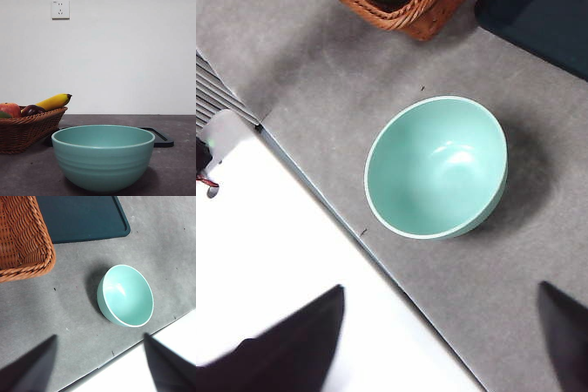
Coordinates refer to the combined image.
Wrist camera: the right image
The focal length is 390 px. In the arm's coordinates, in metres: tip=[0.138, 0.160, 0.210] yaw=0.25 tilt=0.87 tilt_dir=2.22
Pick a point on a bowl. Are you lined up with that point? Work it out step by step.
Bowl: pixel (437, 167)
Spot straight below the gripper: (548, 339)
Gap right in the image ≈ -0.083 m
Gap up in the image ≈ 0.151 m
Image right, in the arm's axes = (cos(yaw), sin(yaw)) = (cos(0.25), sin(0.25)) = (0.969, 0.247)
Image up, in the arm's axes = (-sin(yaw), cos(yaw)) = (-0.247, 0.969)
Move = gap right × image right + gap up × image up = -0.083 × (0.969, 0.247) + 0.151 × (-0.247, 0.969) = (-0.118, 0.126) m
New position = tip + move = (0.138, 0.160) + (-0.118, 0.126) = (0.020, 0.286) m
Length of the move = √((-0.118)² + 0.126²) = 0.173 m
Lined up (within 0.02 m)? 0.173 ≥ 0.02, so no
